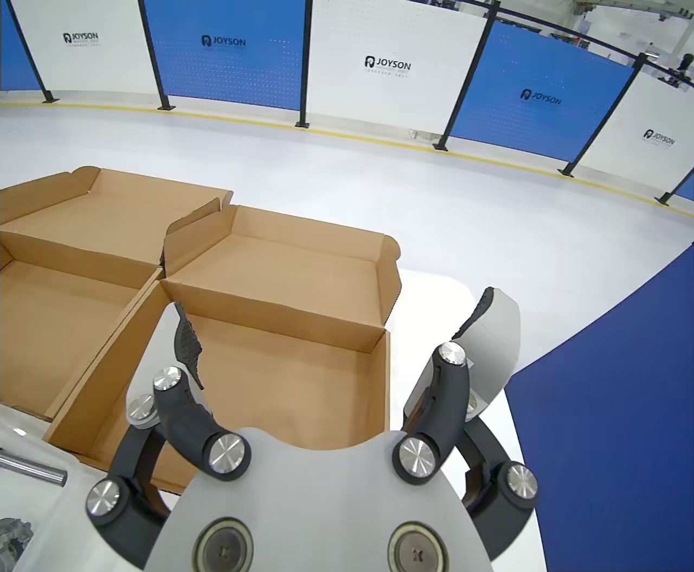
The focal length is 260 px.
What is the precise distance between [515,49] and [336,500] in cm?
331.5

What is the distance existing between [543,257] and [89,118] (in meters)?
3.88

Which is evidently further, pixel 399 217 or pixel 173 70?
pixel 173 70

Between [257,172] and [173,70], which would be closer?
[257,172]

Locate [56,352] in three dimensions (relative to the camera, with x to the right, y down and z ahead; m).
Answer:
(-0.371, 0.118, 0.328)

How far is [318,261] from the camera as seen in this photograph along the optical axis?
49.3 cm

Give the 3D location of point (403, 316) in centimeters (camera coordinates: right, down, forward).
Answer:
(12.3, 8.9, 46.5)

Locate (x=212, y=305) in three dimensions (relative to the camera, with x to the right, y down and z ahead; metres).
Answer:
(-0.170, 0.056, 0.368)

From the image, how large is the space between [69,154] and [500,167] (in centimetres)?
376.3

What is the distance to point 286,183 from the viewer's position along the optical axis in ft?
6.23

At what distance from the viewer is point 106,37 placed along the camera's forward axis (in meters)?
2.19

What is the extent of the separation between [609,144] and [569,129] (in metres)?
0.59

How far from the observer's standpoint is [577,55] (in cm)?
210.2

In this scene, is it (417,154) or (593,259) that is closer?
(593,259)

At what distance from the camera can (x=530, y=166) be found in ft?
9.34

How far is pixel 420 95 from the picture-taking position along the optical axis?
256.0cm

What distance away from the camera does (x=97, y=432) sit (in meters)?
0.27

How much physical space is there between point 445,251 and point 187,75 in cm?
290.8

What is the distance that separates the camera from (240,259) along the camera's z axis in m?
0.45

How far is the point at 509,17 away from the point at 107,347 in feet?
11.27

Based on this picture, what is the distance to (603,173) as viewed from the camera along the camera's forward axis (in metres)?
2.84
